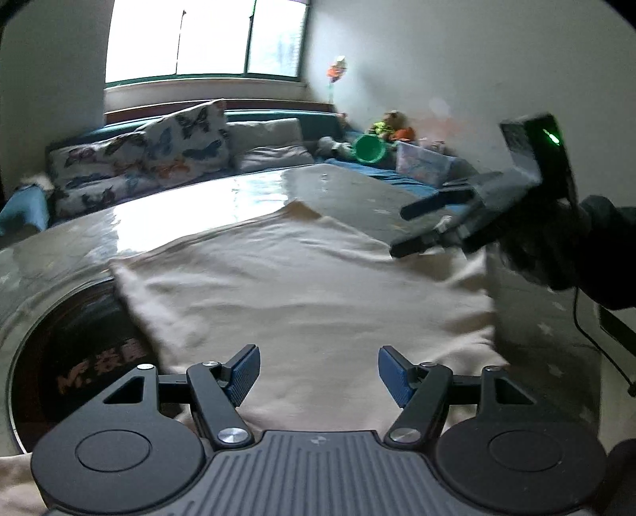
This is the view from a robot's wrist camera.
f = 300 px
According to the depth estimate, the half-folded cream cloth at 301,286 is 11.4 inches from the camera.
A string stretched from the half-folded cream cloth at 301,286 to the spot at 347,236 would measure 4.9 inches.
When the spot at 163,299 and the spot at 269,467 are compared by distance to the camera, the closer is the spot at 269,467.
